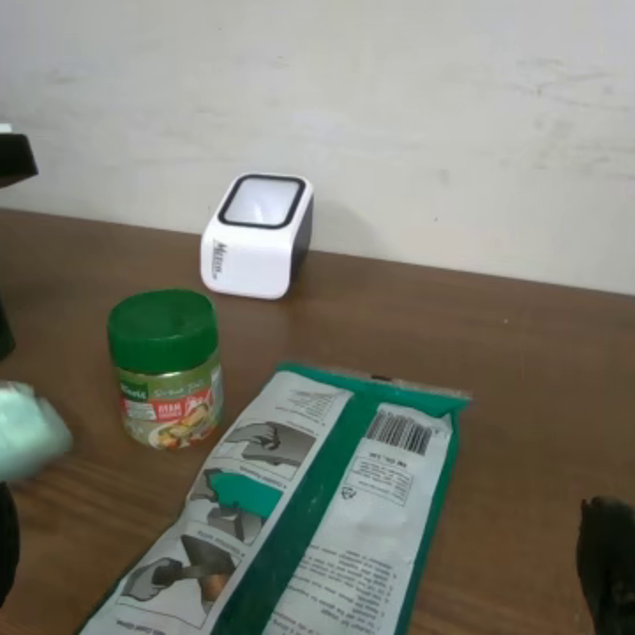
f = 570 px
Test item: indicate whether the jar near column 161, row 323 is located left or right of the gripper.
left

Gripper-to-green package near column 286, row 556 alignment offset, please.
right 0.0 cm, down 14.9 cm

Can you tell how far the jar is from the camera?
about 33.8 cm

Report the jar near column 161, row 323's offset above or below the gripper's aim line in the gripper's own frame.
down 7.4 cm

